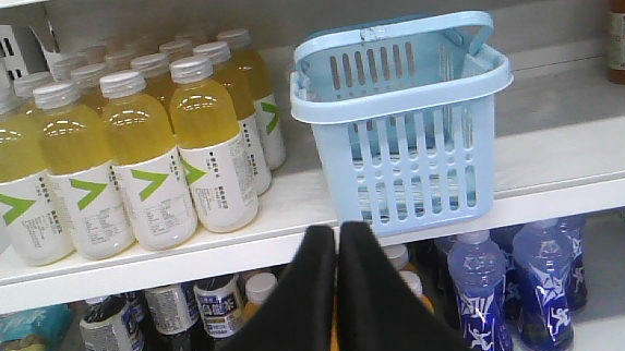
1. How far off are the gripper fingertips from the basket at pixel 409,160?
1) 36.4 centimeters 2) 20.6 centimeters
1) 36.4 centimeters
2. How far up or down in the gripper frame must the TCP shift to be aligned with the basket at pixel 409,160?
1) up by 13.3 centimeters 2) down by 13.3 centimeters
2) down by 13.3 centimeters
